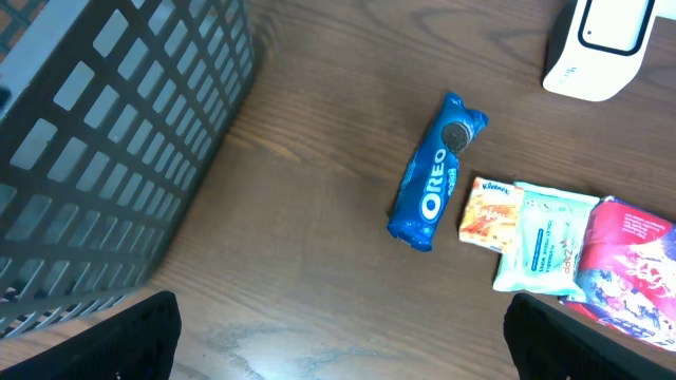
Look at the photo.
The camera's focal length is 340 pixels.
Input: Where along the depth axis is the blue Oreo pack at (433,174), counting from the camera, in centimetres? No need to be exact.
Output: 38 cm
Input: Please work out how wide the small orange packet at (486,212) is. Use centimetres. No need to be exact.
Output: 5 cm
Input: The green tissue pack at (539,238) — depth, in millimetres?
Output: 355 mm
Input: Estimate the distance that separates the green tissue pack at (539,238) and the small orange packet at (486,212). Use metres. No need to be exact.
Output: 0.06 m
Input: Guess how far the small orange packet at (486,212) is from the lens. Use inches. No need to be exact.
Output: 15 in
